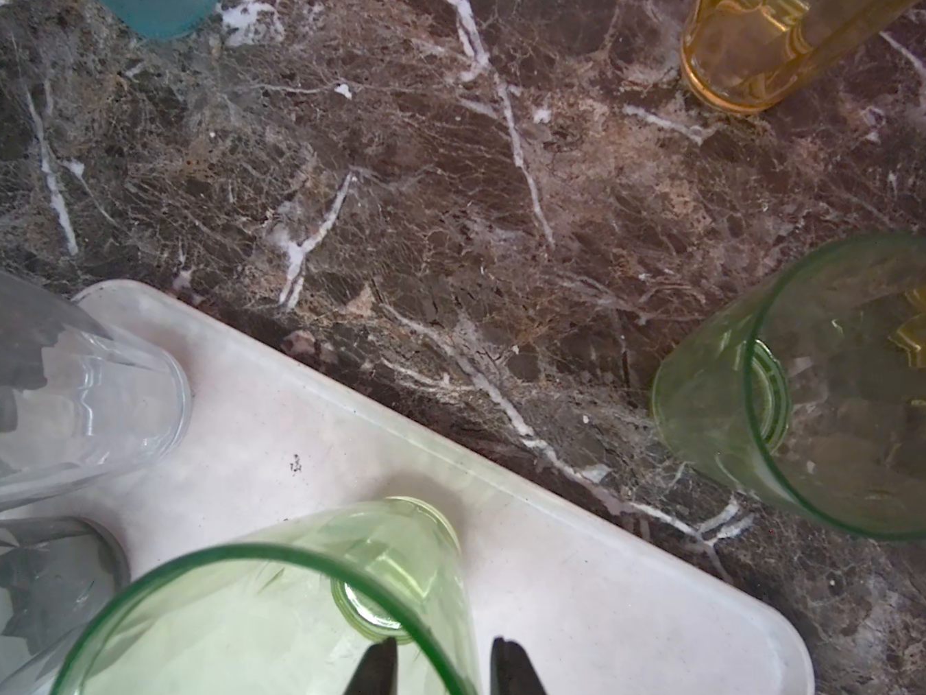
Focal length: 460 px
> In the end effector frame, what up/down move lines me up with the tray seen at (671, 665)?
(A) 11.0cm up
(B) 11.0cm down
B
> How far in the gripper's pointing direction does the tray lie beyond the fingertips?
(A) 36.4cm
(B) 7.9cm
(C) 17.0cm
B
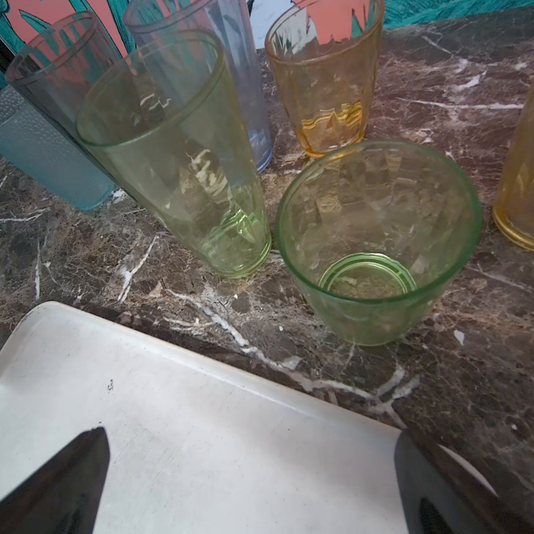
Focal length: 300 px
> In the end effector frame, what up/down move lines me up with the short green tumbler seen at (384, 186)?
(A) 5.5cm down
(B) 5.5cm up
B
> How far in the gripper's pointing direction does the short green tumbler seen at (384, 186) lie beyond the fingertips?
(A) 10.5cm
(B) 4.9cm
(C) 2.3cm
A
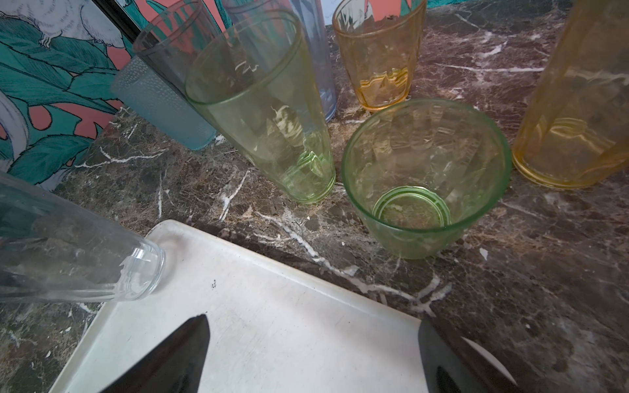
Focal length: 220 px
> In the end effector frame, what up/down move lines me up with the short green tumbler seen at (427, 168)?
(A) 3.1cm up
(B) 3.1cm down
A
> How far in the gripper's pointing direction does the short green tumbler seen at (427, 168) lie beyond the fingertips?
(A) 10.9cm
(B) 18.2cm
A
